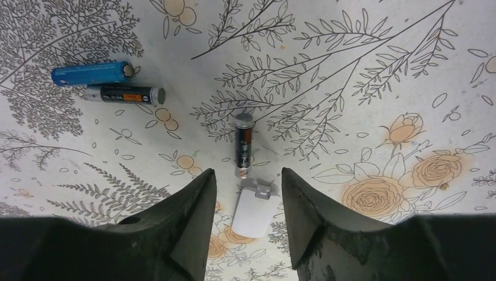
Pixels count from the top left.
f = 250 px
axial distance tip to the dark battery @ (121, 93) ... 1 inch
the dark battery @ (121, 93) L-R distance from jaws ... Left: 3 inches
